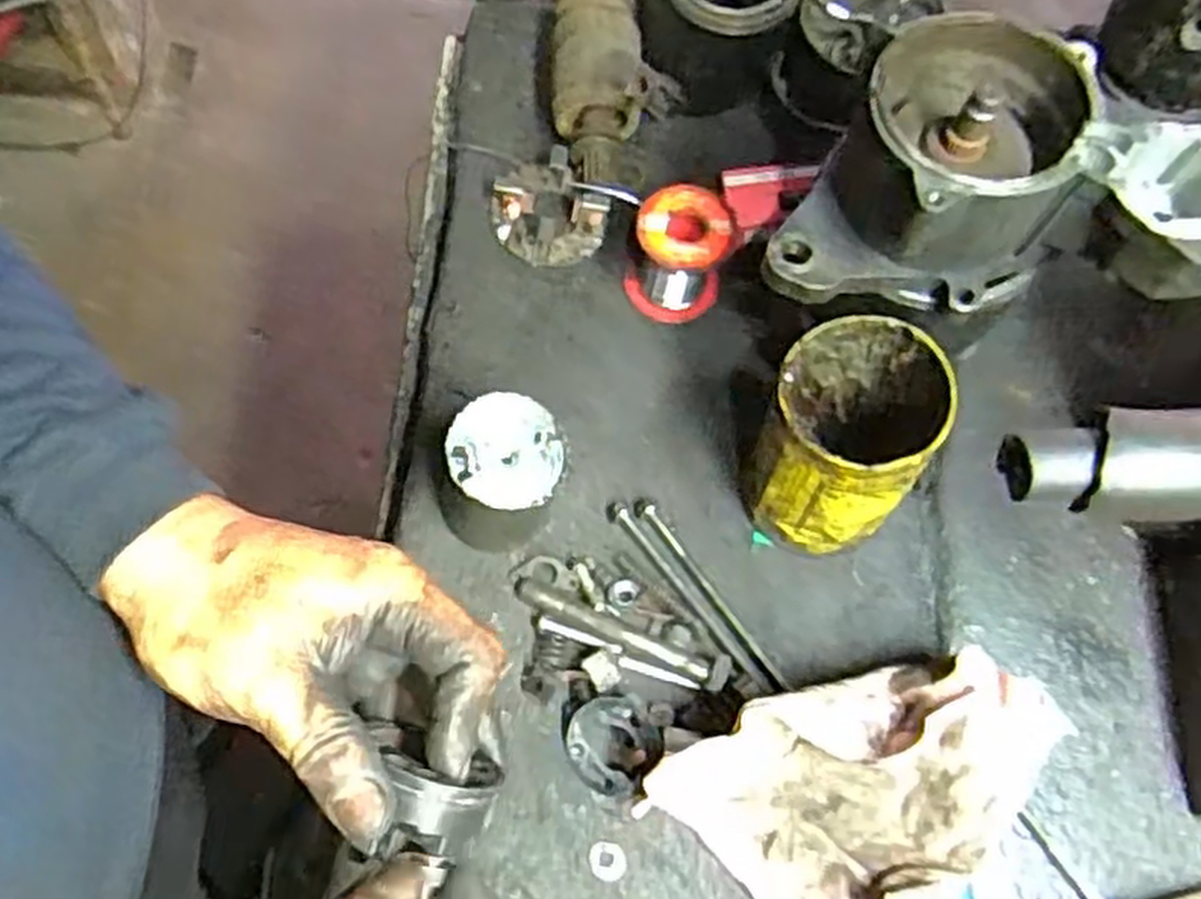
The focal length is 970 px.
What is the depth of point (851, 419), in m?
0.428
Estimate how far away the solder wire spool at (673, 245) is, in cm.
53.2
